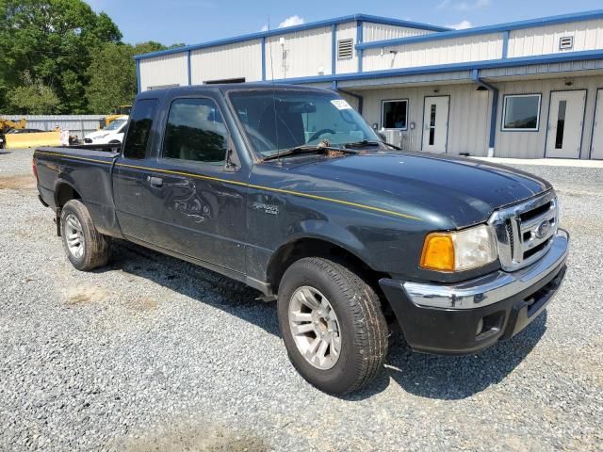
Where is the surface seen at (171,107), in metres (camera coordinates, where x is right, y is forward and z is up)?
(-1.13, 4.38, 1.03)

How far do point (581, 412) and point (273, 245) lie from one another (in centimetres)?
213

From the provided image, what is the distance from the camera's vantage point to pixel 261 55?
26.8 meters

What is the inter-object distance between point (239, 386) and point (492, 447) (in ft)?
5.13

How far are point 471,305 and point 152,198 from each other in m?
2.89

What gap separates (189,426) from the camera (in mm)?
2918

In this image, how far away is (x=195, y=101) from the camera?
13.6ft

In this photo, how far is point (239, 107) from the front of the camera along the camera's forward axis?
12.6ft

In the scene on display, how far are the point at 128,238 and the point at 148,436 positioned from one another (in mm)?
2530

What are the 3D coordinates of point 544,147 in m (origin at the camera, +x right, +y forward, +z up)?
(8.72, 18.11, 2.83)

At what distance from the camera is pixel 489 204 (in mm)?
2861

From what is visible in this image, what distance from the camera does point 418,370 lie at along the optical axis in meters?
3.54

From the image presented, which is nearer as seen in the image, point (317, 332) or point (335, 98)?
point (317, 332)

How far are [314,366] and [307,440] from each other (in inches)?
21.5

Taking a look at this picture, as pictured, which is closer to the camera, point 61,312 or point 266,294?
point 266,294

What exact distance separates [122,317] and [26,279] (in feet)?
5.97

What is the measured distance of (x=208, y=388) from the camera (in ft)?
10.8

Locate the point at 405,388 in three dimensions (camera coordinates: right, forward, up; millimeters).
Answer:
(685, 3314, -1069)

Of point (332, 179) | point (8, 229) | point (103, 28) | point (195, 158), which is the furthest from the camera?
point (103, 28)

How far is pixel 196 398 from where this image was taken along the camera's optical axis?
319 centimetres

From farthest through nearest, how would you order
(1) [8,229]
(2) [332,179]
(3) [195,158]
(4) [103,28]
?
(4) [103,28] > (1) [8,229] > (3) [195,158] > (2) [332,179]

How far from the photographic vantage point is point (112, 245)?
6.09 metres
